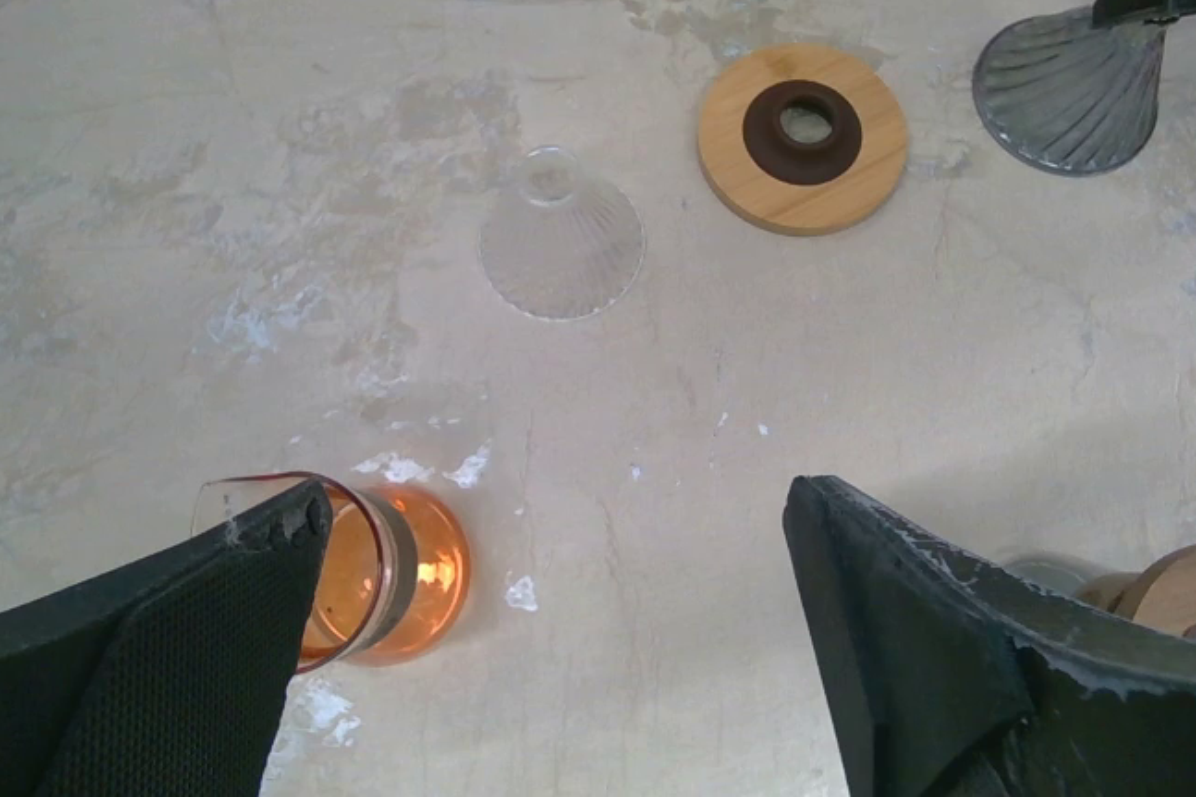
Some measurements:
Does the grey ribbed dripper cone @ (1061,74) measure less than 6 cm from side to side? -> no
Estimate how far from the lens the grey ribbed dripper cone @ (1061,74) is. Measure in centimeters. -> roughly 46.3 cm
